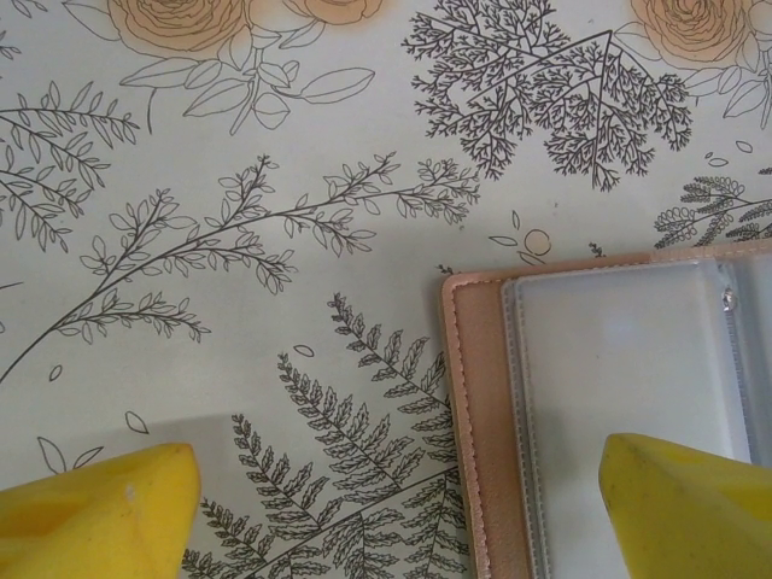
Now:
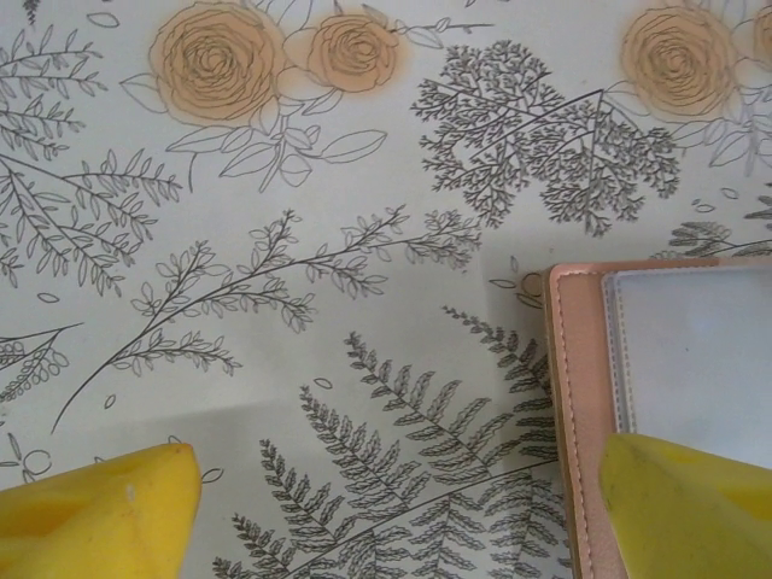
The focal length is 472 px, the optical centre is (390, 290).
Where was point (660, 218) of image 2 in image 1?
[671, 172]
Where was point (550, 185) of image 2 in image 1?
[555, 133]
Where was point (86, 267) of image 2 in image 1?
[24, 217]
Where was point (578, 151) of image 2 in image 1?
[584, 97]
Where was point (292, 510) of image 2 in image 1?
[269, 494]
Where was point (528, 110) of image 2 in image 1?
[531, 50]
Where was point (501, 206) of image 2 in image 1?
[501, 156]
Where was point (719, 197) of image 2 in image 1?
[733, 150]
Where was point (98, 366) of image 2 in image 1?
[41, 332]
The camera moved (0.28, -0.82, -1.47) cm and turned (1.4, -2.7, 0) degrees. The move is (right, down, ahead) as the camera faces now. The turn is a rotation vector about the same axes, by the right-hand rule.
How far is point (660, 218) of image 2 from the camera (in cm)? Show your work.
In image 1: (671, 172)
Lens distortion: small
Corrected for the turn = (671, 172) rotated by (-1.4, 2.7, 0) degrees = (700, 181)
Disparity in x = 700 - 660 = 40 px
Pixels from centre = 700 - 390 = 310 px
Depth = (focal length × move right - pixels from centre × move ahead) / disparity = (472 × 0.28 - 310 × (-1.47)) / 40 = (132.16 - (-455.7)) / 40 = 587.86 / 40 = 14.7 cm
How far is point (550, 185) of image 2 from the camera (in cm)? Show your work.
In image 1: (555, 133)
Lens distortion: small
Corrected for the turn = (555, 133) rotated by (-1.4, 2.7, 0) degrees = (579, 143)
Disparity in y = 143 - 185 = -42 px
Pixels from centre = 143 - 290 = -147 px
Depth = (focal length × move down - pixels from centre × move ahead) / disparity = (472 × (-0.82) - (-147) × (-1.47)) / (-42) = (-387.04 - 216.09) / (-42) = -603.13 / (-42) = 14.4 cm
